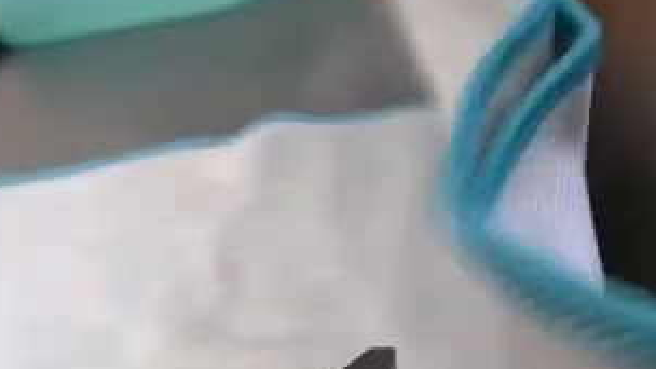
[request] Could you figure out which of the surface at column 89, row 210 and the surface at column 279, row 283 is farther away?
[reply] In terms of distance to the camera, between the surface at column 89, row 210 and the surface at column 279, row 283 the larger belongs to the surface at column 89, row 210.
[request] If I drew a straight line from the surface at column 152, row 195 to the surface at column 91, row 100, how long would it be in inches?
[reply] Measured in 3D, the distance from the surface at column 152, row 195 to the surface at column 91, row 100 is 6.0 inches.
[request] Note to self: check how much farther the surface at column 152, row 195 is from the camera than the surface at column 126, row 305. Report lengths in inches.
[reply] Along the depth axis, the surface at column 152, row 195 lies beyond the surface at column 126, row 305 by 2.2 inches.
